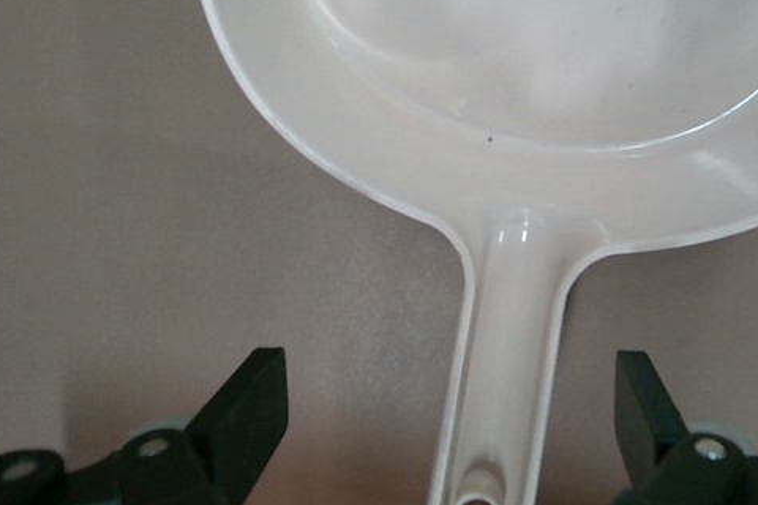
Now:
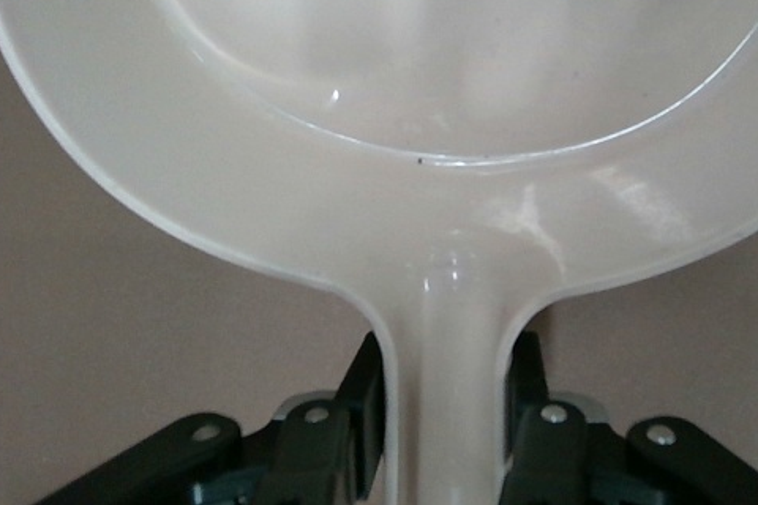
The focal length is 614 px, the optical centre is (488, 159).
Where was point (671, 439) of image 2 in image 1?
on the gripper
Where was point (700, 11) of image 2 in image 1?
[739, 38]
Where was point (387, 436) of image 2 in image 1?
[458, 329]
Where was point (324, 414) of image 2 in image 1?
on the gripper
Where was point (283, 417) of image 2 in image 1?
on the gripper
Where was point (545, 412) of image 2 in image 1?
on the gripper
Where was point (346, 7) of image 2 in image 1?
out of view
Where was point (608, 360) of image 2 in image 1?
[618, 321]
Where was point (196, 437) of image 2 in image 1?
on the gripper
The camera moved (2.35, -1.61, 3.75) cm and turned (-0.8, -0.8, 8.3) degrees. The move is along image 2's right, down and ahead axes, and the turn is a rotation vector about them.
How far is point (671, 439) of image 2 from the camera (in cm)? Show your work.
Match in image 1: it moves with the camera, so can't triangulate
Depth: about 10.7 cm
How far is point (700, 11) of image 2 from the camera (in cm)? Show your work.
Match in image 1: (739, 38)
Lens distortion: small
Without the rotation = (739, 38) rotated by (0.8, 0.8, -8.3) degrees = (729, -8)
Disparity in x = 729 - 700 = 29 px
Pixels from centre = 729 - 488 = 241 px
Depth = (focal length * move right - pixels from centre * move ahead) / disparity = (614 * 2.35 - 241 * 3.75) / 29 = (1442.9 - 903.75) / 29 = 539.15 / 29 = 18.6 cm
